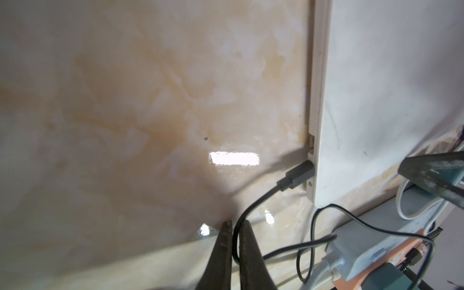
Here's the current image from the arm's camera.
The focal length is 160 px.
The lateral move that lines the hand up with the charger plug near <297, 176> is 3.4 cm right.
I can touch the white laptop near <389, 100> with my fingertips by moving 8.4 cm right, 6.7 cm up and 2.4 cm forward.
